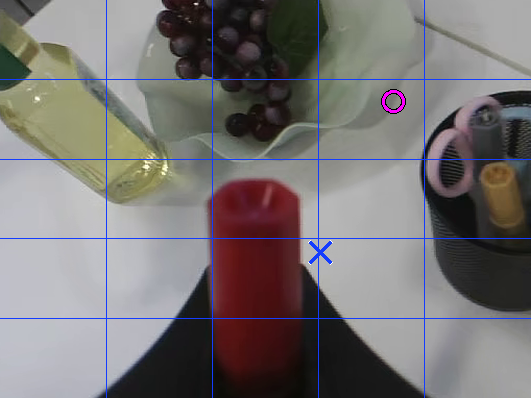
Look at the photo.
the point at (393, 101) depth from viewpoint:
38.5 cm
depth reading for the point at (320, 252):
35.2 cm
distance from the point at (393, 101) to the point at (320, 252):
12.9 cm
